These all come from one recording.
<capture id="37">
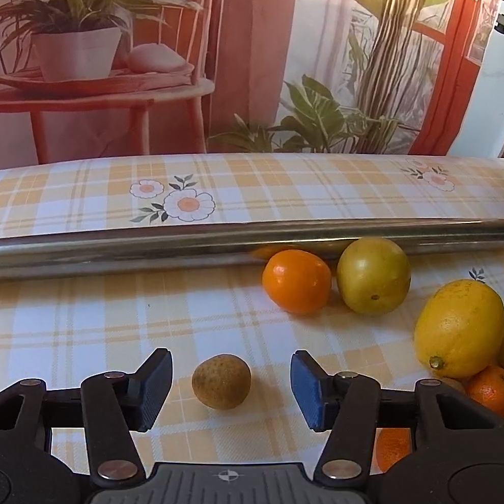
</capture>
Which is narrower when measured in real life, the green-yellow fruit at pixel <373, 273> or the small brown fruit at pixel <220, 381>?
small brown fruit
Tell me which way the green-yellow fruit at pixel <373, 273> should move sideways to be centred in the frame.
left
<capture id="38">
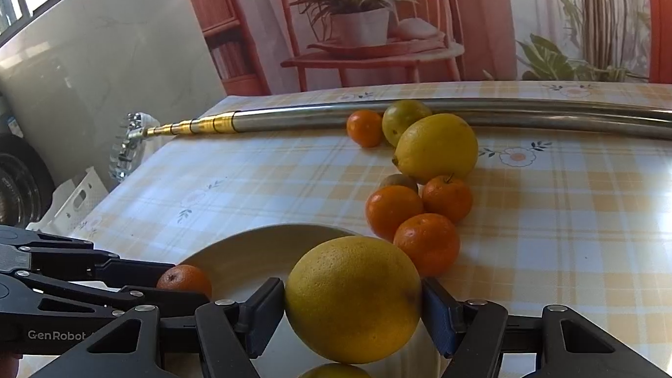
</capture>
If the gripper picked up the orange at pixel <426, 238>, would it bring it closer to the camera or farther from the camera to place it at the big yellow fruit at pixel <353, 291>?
closer
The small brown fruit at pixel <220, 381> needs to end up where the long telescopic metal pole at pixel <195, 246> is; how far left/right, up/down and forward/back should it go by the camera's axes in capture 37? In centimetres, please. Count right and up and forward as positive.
-1.6, 6.4, 5.6
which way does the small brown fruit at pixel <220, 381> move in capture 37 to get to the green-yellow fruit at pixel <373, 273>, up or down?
up
